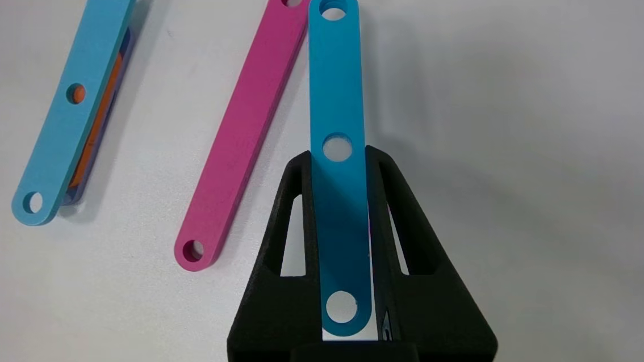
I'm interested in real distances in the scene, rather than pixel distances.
Input: Straight-line distance, pixel (374, 57) to pixel (142, 175)?
Output: 113 mm
Input: Straight-line distance, pixel (45, 48) to pixel (72, 142)?
Output: 57 mm
Input: Straight-line distance, pixel (390, 194) to pixel (172, 84)?
Output: 108 mm
Input: Give me the depth of pixel (374, 57).
Output: 152 mm
Input: In terms of depth, which comes first from the camera: pixel (172, 84) or pixel (390, 194)?
Output: pixel (390, 194)
Input: Measured from the camera, is pixel (45, 48) farther than pixel (624, 308)? Answer yes or no.
Output: yes
Input: Camera distance of pixel (142, 175)?
Output: 161 mm
